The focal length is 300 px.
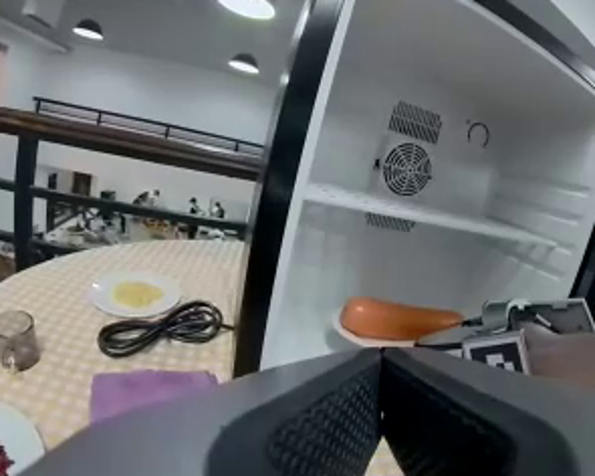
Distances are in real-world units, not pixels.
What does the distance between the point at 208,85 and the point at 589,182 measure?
488.1 centimetres

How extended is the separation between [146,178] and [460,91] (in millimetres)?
4403

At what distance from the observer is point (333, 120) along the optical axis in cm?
38.3

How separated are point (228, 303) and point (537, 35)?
55.1 centimetres

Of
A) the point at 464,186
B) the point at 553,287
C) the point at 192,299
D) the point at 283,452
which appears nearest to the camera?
the point at 283,452

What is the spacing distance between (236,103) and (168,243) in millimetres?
4249

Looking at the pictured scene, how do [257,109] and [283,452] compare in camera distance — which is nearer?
[283,452]

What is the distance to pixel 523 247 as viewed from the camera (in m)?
0.375

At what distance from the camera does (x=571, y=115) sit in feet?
0.835

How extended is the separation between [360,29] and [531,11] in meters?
1.510

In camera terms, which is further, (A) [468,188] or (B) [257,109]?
(B) [257,109]

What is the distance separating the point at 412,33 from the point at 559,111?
22.7cm

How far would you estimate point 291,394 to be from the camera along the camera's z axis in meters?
0.080

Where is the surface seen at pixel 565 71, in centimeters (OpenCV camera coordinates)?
(24.5, -15.7, 18.6)

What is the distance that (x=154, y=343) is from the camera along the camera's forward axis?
401 mm

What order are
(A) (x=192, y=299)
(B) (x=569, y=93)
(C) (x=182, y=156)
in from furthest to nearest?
(C) (x=182, y=156)
(A) (x=192, y=299)
(B) (x=569, y=93)

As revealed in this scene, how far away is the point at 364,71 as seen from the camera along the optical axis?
356 millimetres

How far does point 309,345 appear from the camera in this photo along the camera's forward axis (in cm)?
38.5

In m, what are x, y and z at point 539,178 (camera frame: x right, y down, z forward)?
(0.351, -0.082, 0.348)

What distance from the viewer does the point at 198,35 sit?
3.610 m

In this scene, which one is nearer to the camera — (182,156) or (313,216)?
(313,216)

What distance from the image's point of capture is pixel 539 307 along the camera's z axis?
9.11 inches

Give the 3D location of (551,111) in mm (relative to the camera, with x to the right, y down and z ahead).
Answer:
(314, -158, 274)
